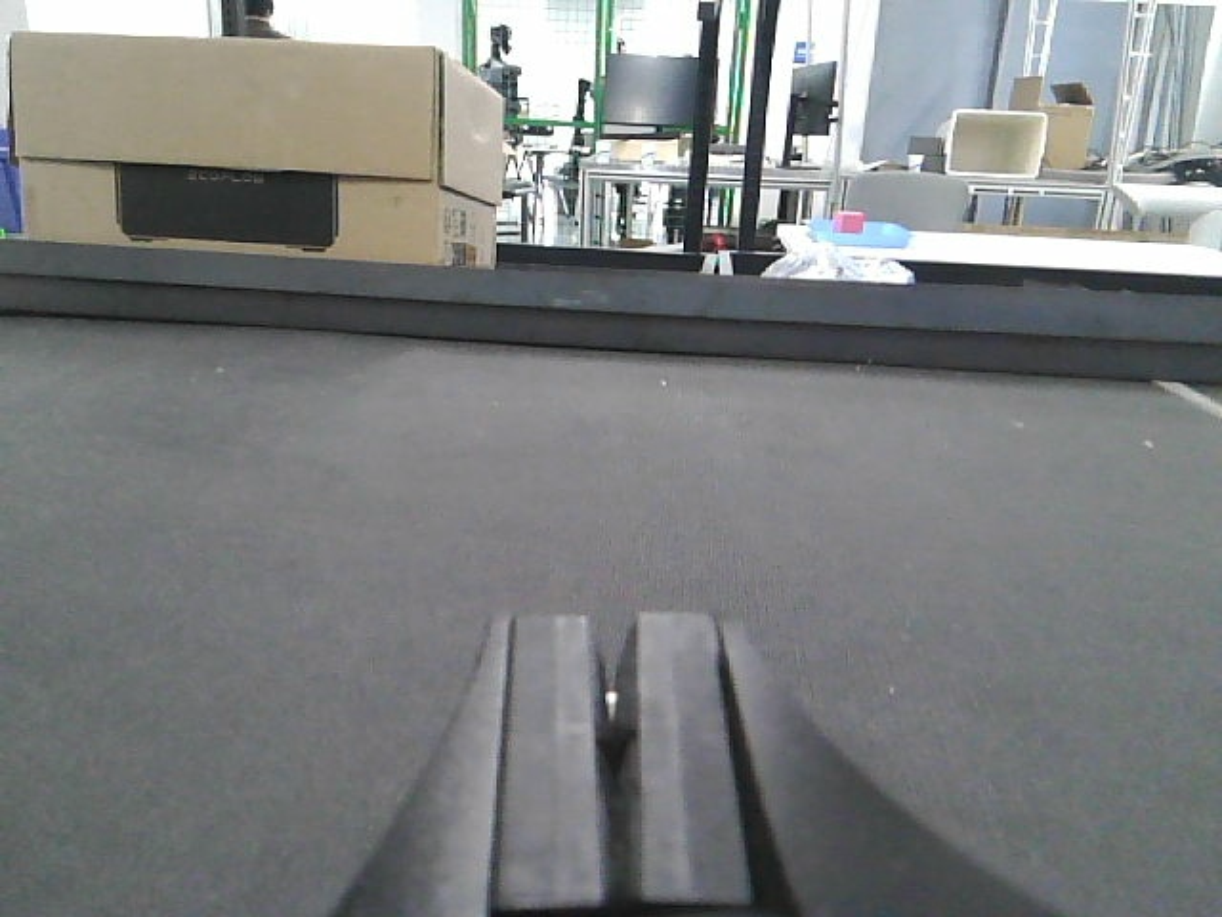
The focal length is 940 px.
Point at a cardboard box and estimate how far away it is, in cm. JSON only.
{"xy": [222, 144], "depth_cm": 97.2}
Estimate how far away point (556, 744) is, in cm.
9.2
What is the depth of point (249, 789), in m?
0.339
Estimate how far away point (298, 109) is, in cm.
95.7
